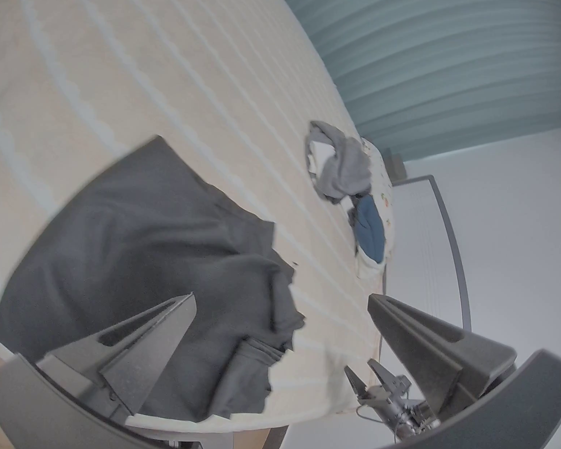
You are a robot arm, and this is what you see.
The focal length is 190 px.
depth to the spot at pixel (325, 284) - 41.9 cm.
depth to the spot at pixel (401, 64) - 88.4 cm.
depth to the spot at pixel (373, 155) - 108.1 cm.
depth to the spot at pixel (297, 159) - 38.7 cm.
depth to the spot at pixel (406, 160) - 145.2 cm.
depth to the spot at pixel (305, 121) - 45.8 cm.
